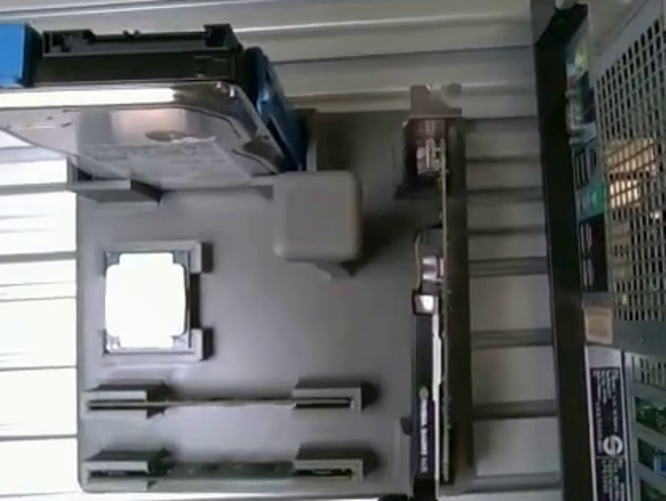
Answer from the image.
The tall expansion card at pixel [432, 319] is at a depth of 265 millimeters.
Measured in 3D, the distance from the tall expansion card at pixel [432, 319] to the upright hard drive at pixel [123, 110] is 145 millimeters.
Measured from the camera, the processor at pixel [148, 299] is 337 millimeters away.
